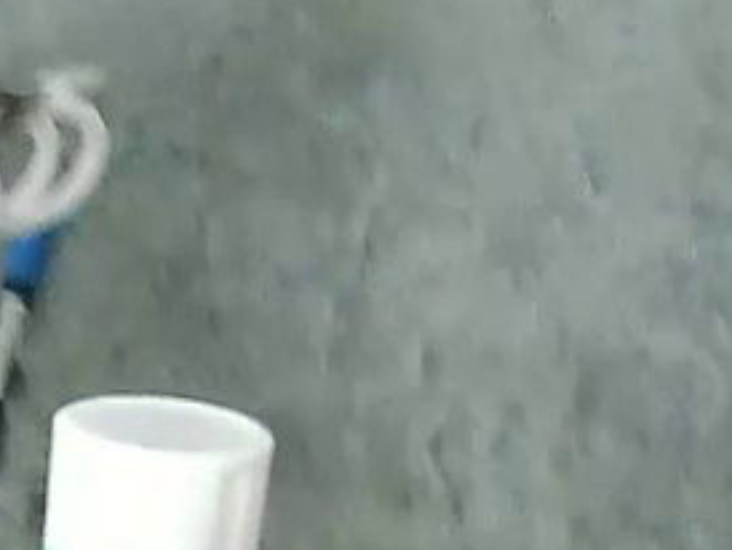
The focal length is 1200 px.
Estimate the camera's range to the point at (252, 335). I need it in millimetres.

339 mm

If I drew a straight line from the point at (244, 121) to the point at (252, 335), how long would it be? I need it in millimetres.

66 mm

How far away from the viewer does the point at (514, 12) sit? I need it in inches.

14.4 in

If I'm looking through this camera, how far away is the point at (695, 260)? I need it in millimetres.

333 mm

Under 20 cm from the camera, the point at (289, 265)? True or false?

False

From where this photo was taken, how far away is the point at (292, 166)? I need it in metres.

0.356 m

